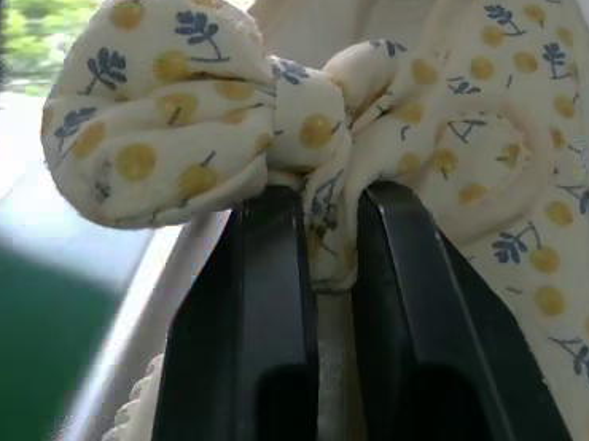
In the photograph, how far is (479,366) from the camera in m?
0.064

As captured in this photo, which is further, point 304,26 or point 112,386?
point 112,386

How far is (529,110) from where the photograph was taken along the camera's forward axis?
11.3cm

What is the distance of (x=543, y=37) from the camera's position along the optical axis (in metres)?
0.124

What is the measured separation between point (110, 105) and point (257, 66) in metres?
0.020

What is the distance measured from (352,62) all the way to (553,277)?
4.8 centimetres

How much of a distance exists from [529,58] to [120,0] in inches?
3.13

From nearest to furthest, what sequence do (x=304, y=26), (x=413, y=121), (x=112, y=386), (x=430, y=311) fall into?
(x=430, y=311) < (x=413, y=121) < (x=304, y=26) < (x=112, y=386)

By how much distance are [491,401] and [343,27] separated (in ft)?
0.331

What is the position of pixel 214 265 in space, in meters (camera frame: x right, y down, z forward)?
(-0.009, 0.005, 0.075)

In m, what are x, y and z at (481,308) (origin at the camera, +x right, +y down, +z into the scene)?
(0.020, 0.009, 0.069)

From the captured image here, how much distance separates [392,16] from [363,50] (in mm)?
42

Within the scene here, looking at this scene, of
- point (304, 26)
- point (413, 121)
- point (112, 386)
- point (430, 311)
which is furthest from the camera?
point (112, 386)

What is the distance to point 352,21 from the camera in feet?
0.464

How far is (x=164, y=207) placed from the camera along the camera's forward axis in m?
0.076

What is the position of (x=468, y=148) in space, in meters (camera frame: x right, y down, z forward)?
(0.029, -0.012, 0.107)

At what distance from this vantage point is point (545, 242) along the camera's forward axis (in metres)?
0.106

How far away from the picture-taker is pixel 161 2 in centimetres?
7.8

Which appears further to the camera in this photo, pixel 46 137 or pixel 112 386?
pixel 112 386

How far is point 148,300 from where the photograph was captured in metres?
0.211

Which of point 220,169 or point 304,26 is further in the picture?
point 304,26

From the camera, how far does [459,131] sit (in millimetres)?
107
